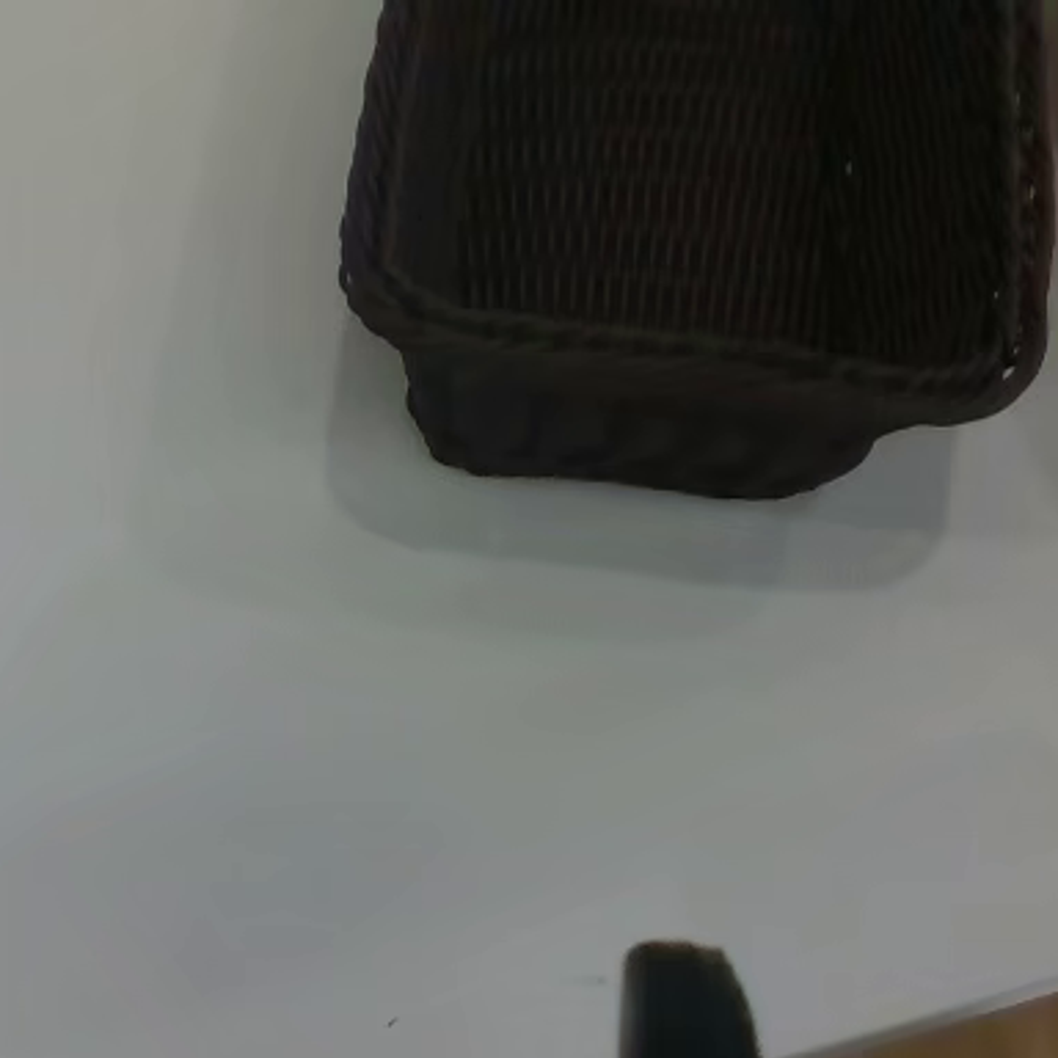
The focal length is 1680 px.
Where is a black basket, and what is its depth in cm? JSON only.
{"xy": [709, 238], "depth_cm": 58.9}
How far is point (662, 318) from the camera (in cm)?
57.3
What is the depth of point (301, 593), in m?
0.543
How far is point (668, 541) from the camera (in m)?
0.553
